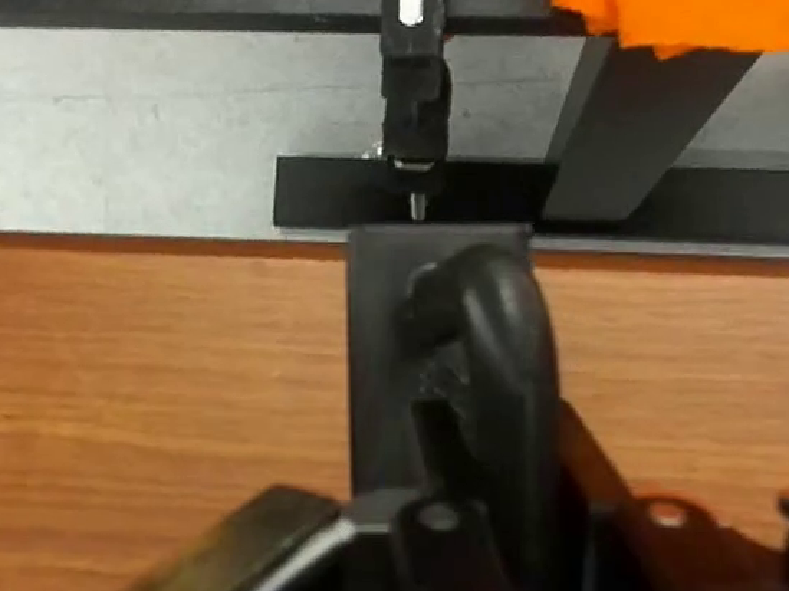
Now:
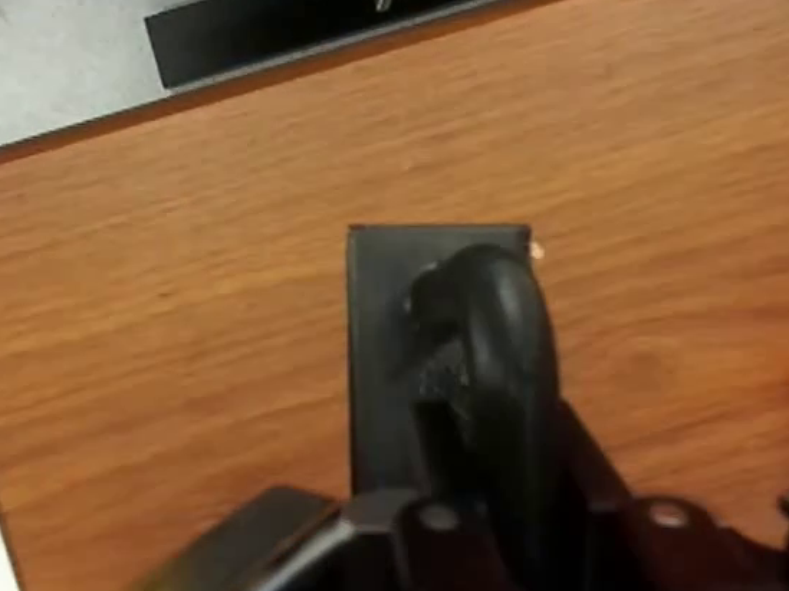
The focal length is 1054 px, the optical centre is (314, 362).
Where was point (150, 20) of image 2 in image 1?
[282, 160]
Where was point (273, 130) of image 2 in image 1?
[162, 303]
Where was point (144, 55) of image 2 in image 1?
[267, 189]
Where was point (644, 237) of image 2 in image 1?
hidden
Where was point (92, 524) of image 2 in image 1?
out of view
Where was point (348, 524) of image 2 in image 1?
on the gripper
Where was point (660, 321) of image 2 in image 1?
out of view
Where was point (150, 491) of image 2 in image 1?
out of view
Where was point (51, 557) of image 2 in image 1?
out of view
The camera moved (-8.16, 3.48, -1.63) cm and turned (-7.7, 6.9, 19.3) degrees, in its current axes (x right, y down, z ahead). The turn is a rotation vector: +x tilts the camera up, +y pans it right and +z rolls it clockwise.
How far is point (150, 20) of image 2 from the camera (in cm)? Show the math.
Match in image 1: (282, 160)
Lens distortion: small
Without the rotation = (282, 160) rotated by (7.7, -6.9, -19.3) degrees = (60, 52)
Parallax in x = 60 - 150 = -90 px
Pixels from centre = 60 - 314 = -254 px
Depth = (focal length * move right - pixels from centre * move ahead) / parallax = (1054 * (-8.16) - (-254) * (-1.63)) / (-90) = (-8600.64 - 414.02) / (-90) = -9014.66 / (-90) = 100.2 cm
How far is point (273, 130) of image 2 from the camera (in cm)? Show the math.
Match in image 1: (162, 303)
Lens distortion: small
Without the rotation = (162, 303) rotated by (7.7, -6.9, -19.3) degrees = (-7, 236)
Parallax in x = -7 - 273 = -280 px
Pixels from centre = -7 - 314 = -321 px
Depth = (focal length * move right - pixels from centre * move ahead) / parallax = (1054 * (-8.16) - (-321) * (-1.63)) / (-280) = (-8600.64 - 523.23) / (-280) = -9123.87 / (-280) = 32.6 cm
